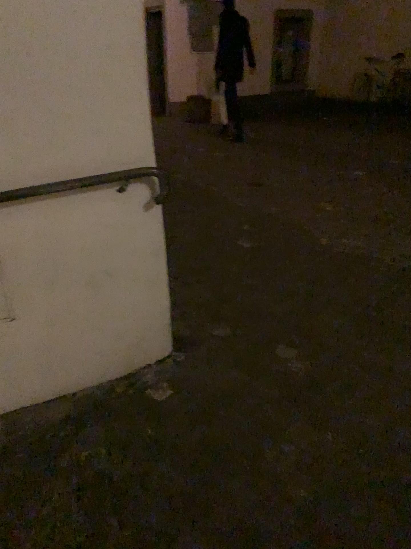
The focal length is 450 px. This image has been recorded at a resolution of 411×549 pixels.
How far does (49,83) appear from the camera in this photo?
4.67 ft

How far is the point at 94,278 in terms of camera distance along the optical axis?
69.6 inches

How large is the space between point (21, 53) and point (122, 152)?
1.39ft

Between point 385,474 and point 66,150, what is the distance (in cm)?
149

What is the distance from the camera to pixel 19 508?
1469 millimetres

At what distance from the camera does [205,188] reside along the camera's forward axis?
14.7ft

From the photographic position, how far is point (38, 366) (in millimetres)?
1818

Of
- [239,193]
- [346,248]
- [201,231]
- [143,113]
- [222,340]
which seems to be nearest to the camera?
[143,113]

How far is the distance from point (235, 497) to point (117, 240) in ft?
3.22

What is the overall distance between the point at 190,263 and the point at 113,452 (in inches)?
58.2

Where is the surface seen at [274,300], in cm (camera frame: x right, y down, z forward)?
(38, 17, 249)

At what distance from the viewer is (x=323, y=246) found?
3.17 meters

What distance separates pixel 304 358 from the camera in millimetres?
2023

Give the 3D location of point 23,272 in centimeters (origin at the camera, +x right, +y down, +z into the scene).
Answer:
(-66, 1, 165)

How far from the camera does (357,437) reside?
161 cm

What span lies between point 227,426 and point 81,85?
1288 mm

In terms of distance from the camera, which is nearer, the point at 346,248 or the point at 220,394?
the point at 220,394

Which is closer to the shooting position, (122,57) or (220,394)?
(122,57)

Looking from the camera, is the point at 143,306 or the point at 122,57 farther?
the point at 143,306

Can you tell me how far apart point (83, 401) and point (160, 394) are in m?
0.32

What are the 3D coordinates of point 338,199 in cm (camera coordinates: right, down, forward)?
(122, -63, 414)

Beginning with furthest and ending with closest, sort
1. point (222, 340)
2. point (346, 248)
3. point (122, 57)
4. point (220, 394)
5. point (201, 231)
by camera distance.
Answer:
point (201, 231), point (346, 248), point (222, 340), point (220, 394), point (122, 57)

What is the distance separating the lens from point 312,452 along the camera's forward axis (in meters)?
1.57
